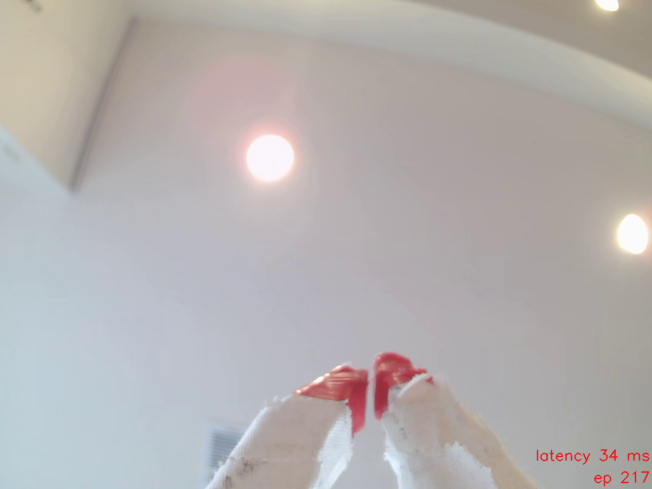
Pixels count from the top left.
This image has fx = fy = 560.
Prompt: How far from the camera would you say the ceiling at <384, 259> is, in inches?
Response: approx. 43.5 inches

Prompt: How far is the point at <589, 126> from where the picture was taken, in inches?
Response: approx. 48.1 inches

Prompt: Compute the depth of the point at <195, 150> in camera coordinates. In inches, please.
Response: approx. 44.5 inches

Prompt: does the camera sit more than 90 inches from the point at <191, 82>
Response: no

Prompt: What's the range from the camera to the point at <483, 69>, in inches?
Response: approx. 47.3 inches

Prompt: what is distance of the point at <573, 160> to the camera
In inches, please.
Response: approx. 47.0 inches

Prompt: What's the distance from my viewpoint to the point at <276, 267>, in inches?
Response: approx. 42.8 inches

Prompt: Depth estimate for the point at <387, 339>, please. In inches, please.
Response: approx. 42.1 inches

